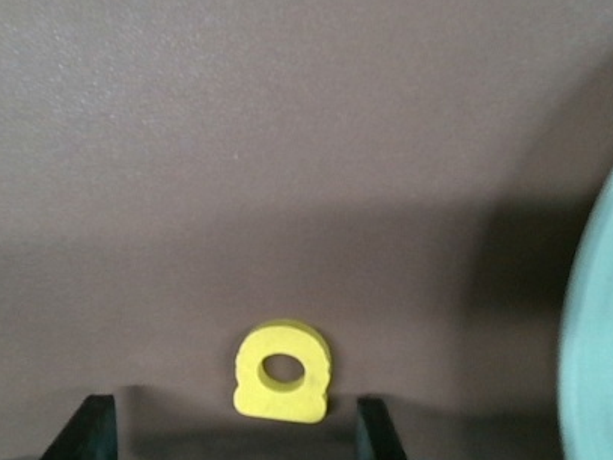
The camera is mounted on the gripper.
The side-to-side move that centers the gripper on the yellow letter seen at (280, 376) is 0.012 metres to the right.
